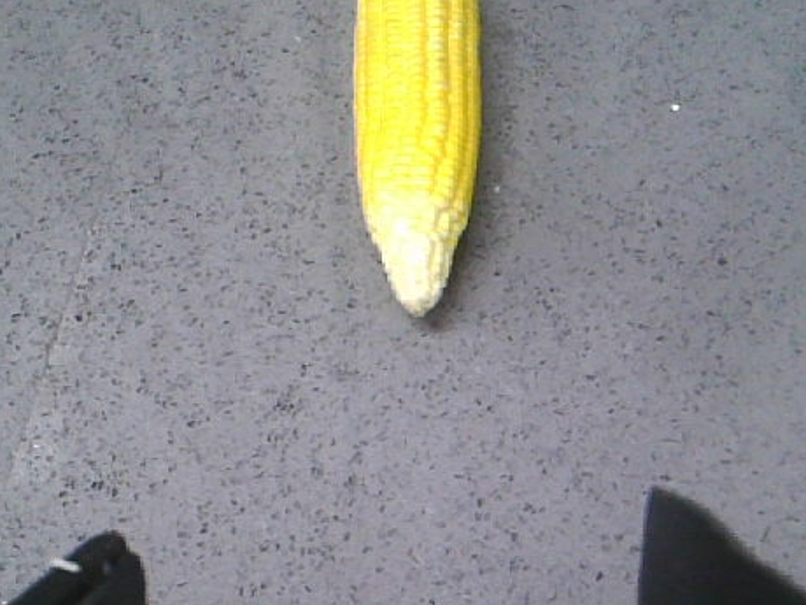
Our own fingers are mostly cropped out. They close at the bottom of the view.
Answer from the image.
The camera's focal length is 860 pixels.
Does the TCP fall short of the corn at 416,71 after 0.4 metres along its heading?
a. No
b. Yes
a
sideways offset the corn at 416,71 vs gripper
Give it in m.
0.008 metres to the right.
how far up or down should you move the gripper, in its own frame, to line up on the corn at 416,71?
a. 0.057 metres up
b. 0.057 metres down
a
